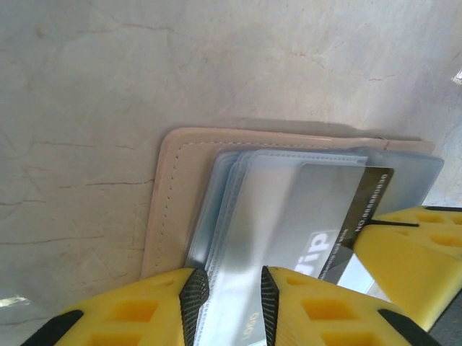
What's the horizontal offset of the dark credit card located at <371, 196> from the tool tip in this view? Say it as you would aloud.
Right by six centimetres
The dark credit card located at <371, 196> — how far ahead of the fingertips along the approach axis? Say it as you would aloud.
Three centimetres
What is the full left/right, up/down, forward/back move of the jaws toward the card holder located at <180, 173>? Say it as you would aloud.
Left by one centimetre, then up by four centimetres, then back by zero centimetres
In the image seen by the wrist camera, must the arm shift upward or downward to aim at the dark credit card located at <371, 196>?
Up
